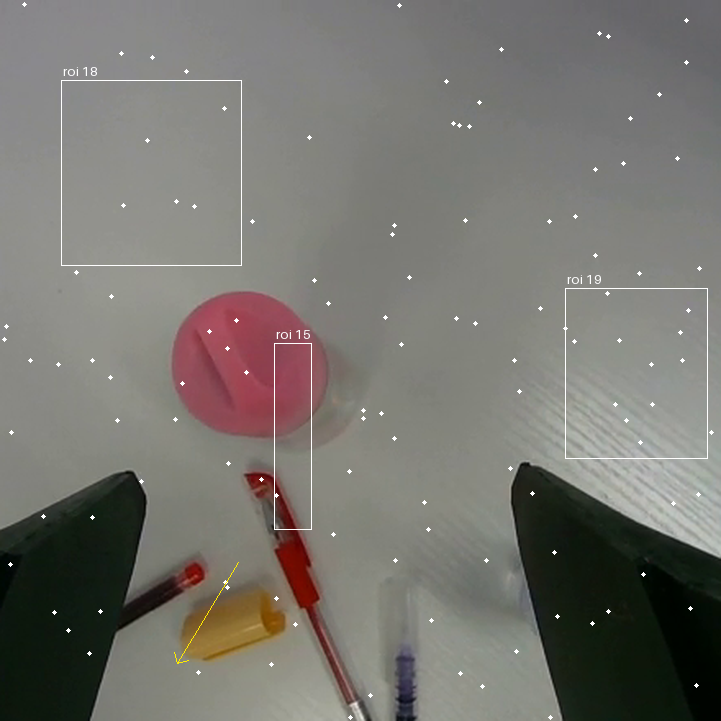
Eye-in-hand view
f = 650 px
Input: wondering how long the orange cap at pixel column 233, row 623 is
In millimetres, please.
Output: 42 mm
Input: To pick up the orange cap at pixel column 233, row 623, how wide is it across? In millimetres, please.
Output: 23 mm
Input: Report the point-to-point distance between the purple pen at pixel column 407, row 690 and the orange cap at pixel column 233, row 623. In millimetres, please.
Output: 82 mm
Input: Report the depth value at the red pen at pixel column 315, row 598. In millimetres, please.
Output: 290 mm
